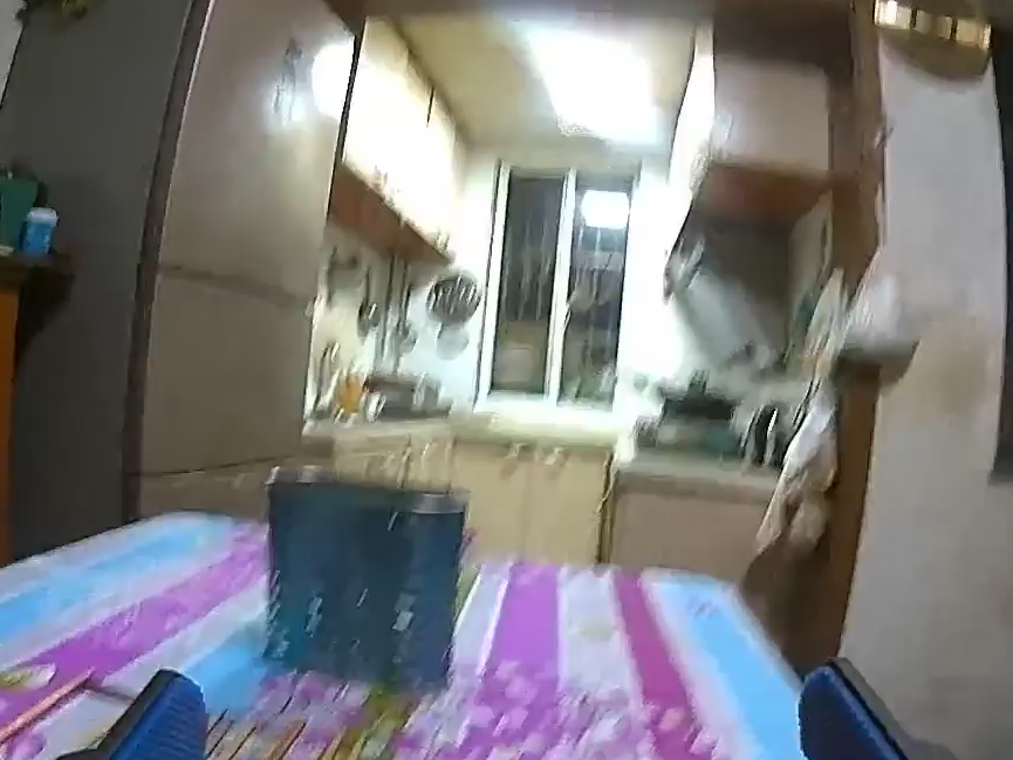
**Question:** left or right: which way does the tall fridge at pixel (178, 137) go to reach the dark blue utensil holder at pixel (367, 560)?
**Answer:** right

**Question:** width of the dark blue utensil holder at pixel (367, 560) more than 30 centimeters? Reply YES or NO.
**Answer:** NO

**Question:** depth relative to the camera, the tall fridge at pixel (178, 137) vs the dark blue utensil holder at pixel (367, 560): farther or closer?
**Answer:** farther

**Question:** Against the tall fridge at pixel (178, 137), is the dark blue utensil holder at pixel (367, 560) down or up in the picture?
**Answer:** down

